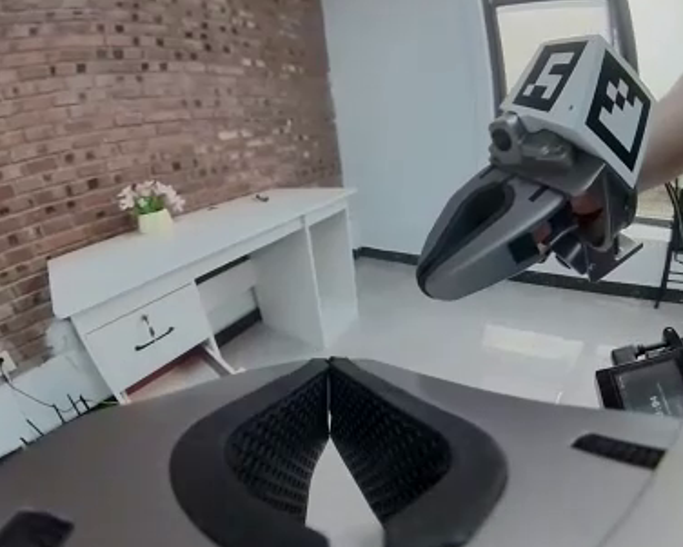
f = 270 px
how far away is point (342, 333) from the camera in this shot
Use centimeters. Roughly 154.2cm.
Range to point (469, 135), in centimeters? Depth: 154.0cm.
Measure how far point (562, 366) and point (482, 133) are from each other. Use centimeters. My estimate is 139.4cm.
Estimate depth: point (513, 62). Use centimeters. I'd estimate 139.2cm.
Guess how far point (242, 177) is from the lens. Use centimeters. About 142.1cm from the camera.
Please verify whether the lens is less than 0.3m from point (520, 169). yep
